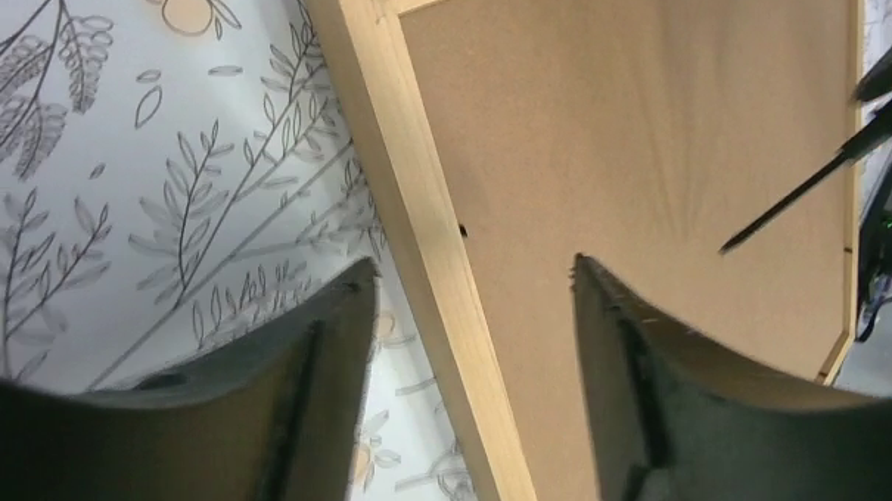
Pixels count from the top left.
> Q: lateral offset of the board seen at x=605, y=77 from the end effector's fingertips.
Probably 50 millimeters to the right.
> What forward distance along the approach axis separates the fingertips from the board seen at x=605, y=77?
Roughly 95 millimeters ahead of the tips.
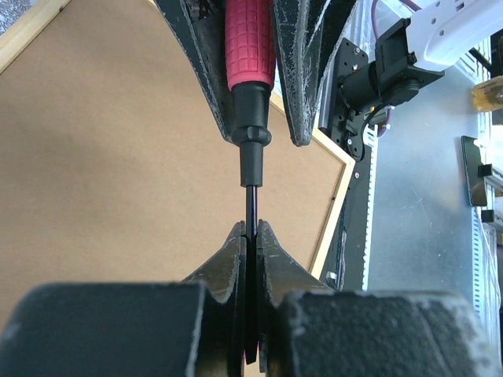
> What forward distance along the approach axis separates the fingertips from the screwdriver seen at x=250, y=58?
Roughly 35 millimeters ahead of the tips.
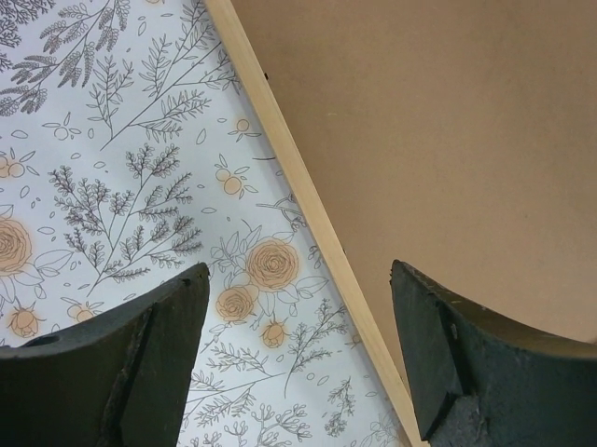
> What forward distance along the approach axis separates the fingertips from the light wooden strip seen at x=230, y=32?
Roughly 164 millimeters ahead of the tips.
